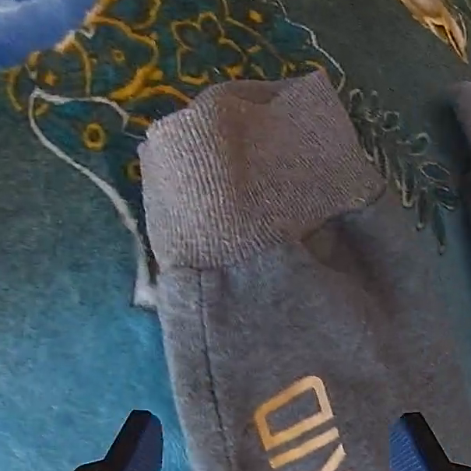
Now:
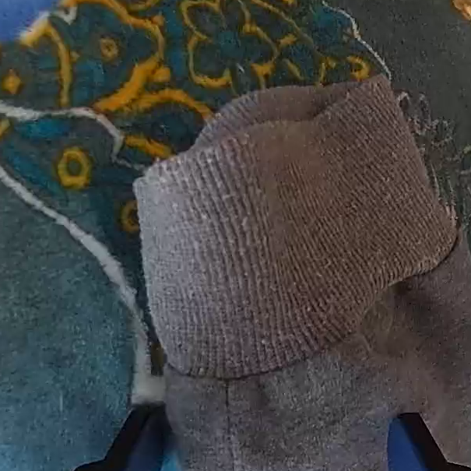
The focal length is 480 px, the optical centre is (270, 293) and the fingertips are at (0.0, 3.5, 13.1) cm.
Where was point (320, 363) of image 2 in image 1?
[267, 257]
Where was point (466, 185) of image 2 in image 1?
[417, 165]
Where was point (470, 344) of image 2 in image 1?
[406, 276]
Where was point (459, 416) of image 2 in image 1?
[405, 344]
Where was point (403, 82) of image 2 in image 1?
[356, 81]
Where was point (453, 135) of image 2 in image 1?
[404, 124]
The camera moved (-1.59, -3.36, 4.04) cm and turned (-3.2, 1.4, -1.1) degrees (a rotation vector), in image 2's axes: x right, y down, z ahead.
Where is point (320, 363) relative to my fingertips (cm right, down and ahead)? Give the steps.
Same point in image 1: (267, 257)
Lens distortion: small
Without the rotation = (267, 257) rotated by (3.2, -1.4, 1.1) degrees = (256, 230)
Parallax in y = 230 − 363 = -133 px
Pixels from centre = 230 − 293 = -63 px
Depth = (focal length × move down − pixels from centre × move ahead) ÷ parallax = (480 × (-3.36) − (-63) × 4.04) ÷ (-133) = (-1612.8 − (-254.52)) ÷ (-133) = -1358.28 ÷ (-133) = 10.2 cm
Right of the camera = (x − centre x) × depth ÷ focal length = (320 − 270) × 10.2 ÷ 480 = 1.1 cm
Down from the camera = (y − centre y) × depth ÷ focal length = (363 − 293) × 10.2 ÷ 480 = 1.5 cm
From the fingertips = (right, down, depth) − fingertips = (1.1, 1.5, 10.2) − (0.0, 3.5, 13.1) = (1.1, -2.0, -2.9) cm
If I closed now, would that point be between the fingertips? no
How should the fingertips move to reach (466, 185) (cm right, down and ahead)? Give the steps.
Same point in image 1: (417, 165)
Lens distortion: too large to triangulate
Depth by eye ≈ 21.8 cm
Right of the camera ≈ 9.7 cm
Down from the camera ≈ -5.3 cm
From the fingertips = (right, down, depth) − fingertips = (9.7, -5.3, 21.8) − (0.0, 3.5, 13.1) = (9.7, -8.8, 8.7) cm
If I closed now, would that point be between the fingertips? no
